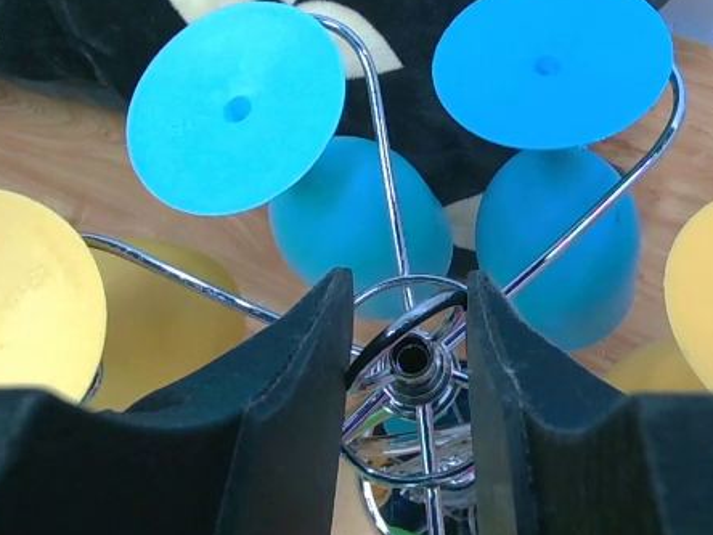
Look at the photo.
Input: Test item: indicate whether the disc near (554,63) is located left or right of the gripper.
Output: Right
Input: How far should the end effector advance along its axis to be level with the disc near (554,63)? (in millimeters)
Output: 80 mm
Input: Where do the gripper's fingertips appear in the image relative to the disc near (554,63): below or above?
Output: Below
